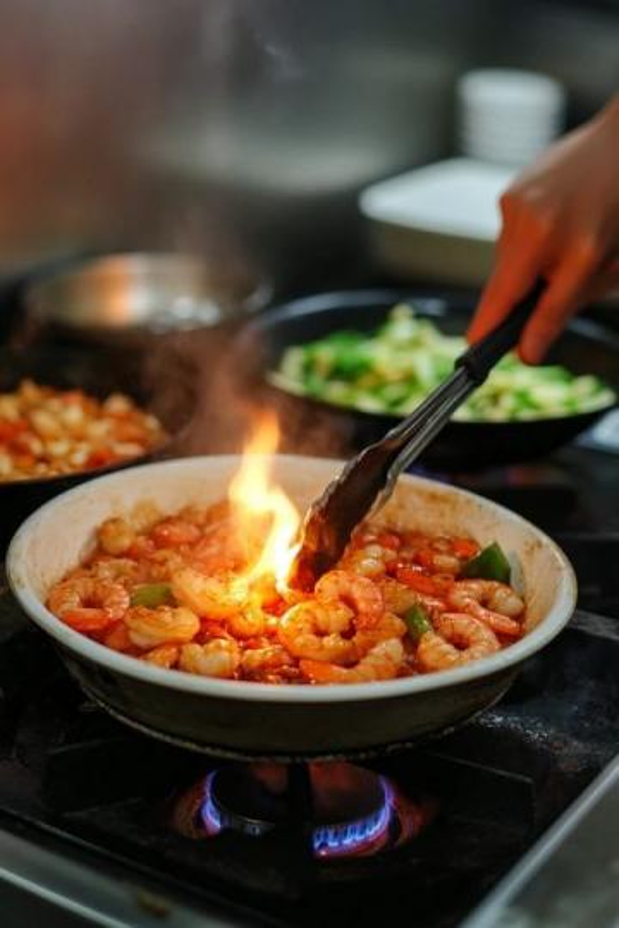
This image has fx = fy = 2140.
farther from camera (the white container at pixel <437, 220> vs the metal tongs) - The white container
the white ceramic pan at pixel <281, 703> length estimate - 0.25 m
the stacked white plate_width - 0.11 m
